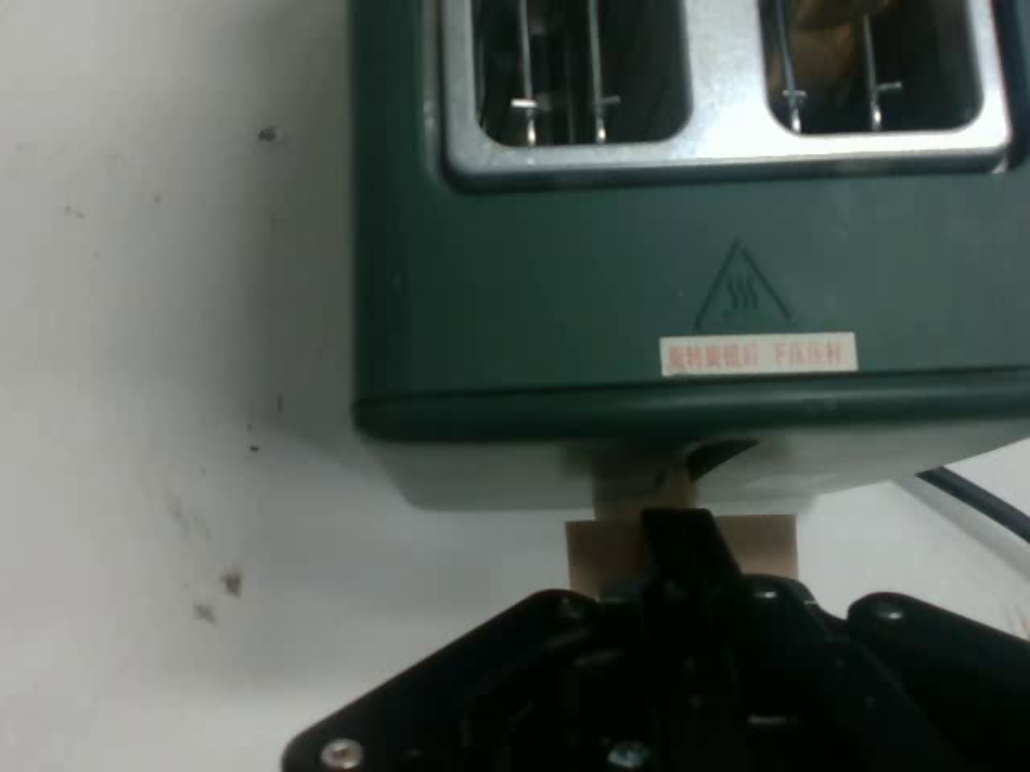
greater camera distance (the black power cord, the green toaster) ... the black power cord
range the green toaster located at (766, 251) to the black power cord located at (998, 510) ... 20 centimeters
